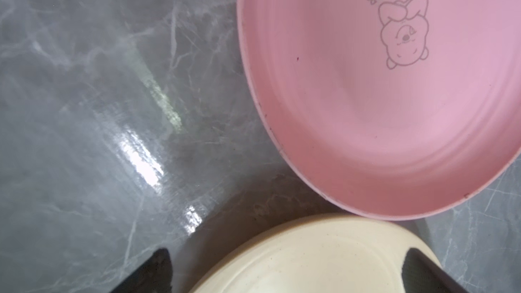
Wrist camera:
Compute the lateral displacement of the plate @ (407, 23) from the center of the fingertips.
My estimate is 2.9 in to the right.
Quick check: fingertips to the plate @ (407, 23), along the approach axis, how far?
3.6 in forward.
